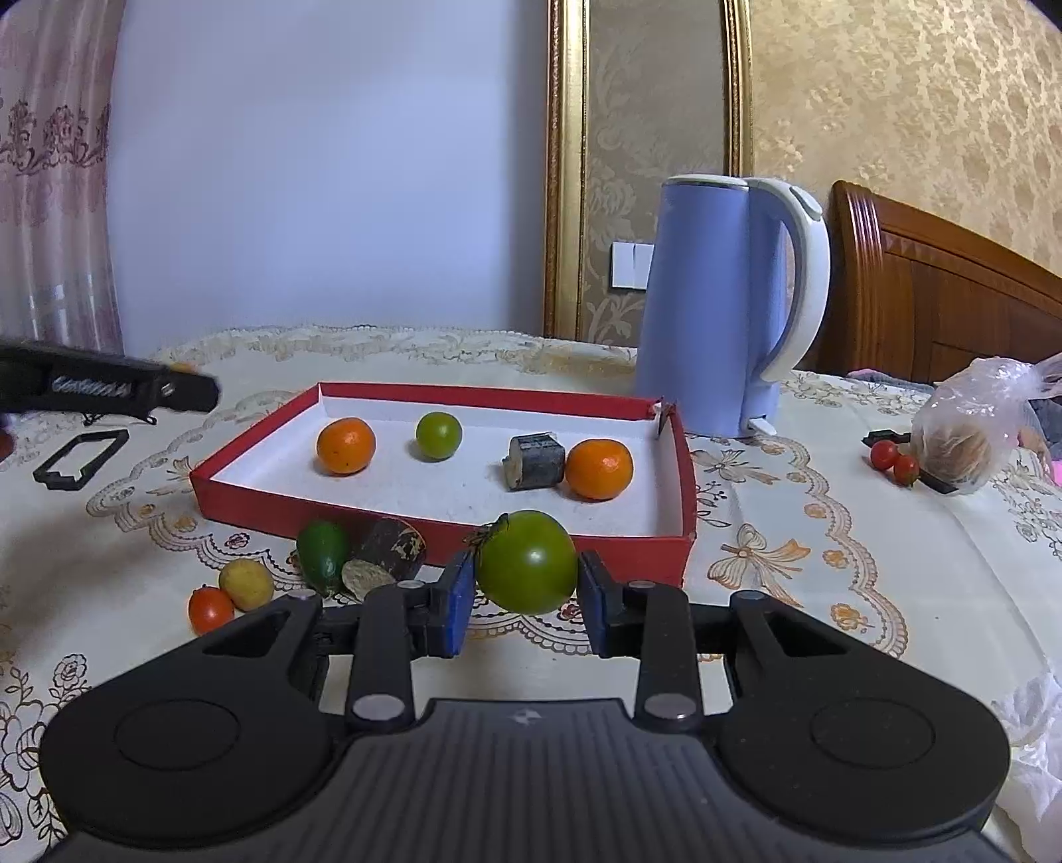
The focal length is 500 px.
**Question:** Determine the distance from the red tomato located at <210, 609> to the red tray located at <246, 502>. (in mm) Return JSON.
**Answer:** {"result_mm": 89}

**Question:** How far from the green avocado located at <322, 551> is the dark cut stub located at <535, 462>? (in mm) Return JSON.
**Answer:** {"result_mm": 145}

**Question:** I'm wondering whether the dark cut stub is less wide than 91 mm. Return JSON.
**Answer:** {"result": true}

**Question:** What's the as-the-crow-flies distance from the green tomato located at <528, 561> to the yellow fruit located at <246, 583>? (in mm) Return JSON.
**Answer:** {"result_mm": 164}

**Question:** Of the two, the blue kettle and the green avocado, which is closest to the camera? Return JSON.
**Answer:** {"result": "green avocado"}

